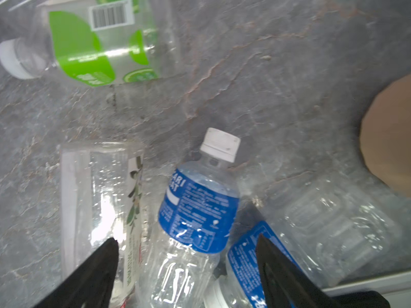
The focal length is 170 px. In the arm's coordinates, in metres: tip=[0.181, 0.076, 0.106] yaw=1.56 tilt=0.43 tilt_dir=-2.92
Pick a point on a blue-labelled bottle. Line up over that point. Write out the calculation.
Blue-labelled bottle: pixel (198, 210)
Spot straight below the gripper: (190, 216)
Error right in the image: about 0.006 m
Error up in the image: about 0.004 m
Image right, in the arm's axes = (cos(yaw), sin(yaw)) = (cos(1.56), sin(1.56)) = (0.011, 1.000)
Image up, in the arm's axes = (-sin(yaw), cos(yaw)) = (-1.000, 0.011)
Move = error right * image right + error up * image up = 0.006 * (0.011, 1.000) + 0.004 * (-1.000, 0.011) = (-0.004, 0.006) m
Target = tip + move = (0.181, 0.076) + (-0.004, 0.006) = (0.177, 0.082) m
Length of the move = sqrt((-0.004)^2 + 0.006^2) = 0.007 m
Lined up before the move (within 0.02 m)? 0.007 < 0.02, so yes
